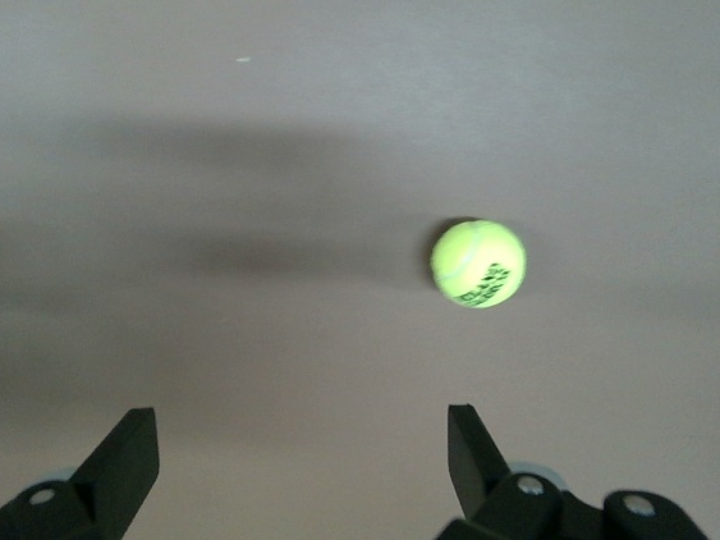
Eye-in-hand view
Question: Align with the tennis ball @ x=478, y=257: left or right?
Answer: Confirmed: right.

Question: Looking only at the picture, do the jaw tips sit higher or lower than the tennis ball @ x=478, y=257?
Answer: In the picture, the jaw tips appear lower than the tennis ball @ x=478, y=257.

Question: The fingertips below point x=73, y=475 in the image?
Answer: No.

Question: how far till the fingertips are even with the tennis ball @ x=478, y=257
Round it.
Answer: 0.20 metres ahead.

